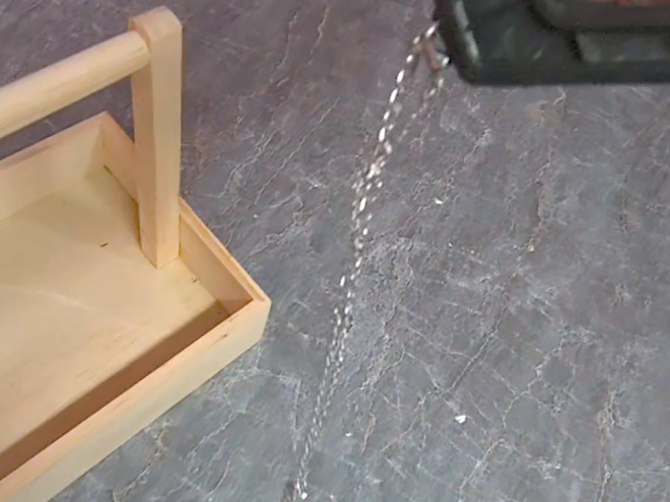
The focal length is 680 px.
point (428, 152) further from lens than point (614, 439) Answer: Yes
I'm trying to figure out if point (29, 89) or point (609, 414) is closer to the camera. Which? Answer: point (29, 89)
Based on this photo, what's the distance between point (428, 152) and point (609, 414), in centimeters? Answer: 19.1
Need depth of point (590, 354) from the camera. Give it in centimeters. Answer: 41.8
Camera-to-point (44, 212) range, in centimeters? Answer: 38.2
Estimate the distance that separates point (44, 212) and point (29, 89). Give it in centimeters. Answer: 15.7
Please tell me the depth of point (126, 160) as seen from the camera. Give it in centimeters. Answer: 38.4
